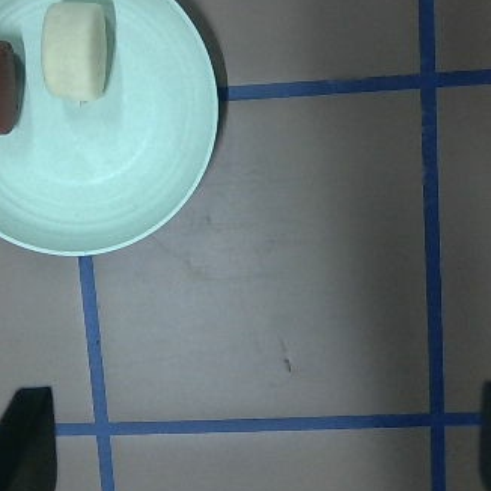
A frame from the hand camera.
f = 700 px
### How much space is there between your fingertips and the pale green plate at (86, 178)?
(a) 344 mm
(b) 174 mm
a

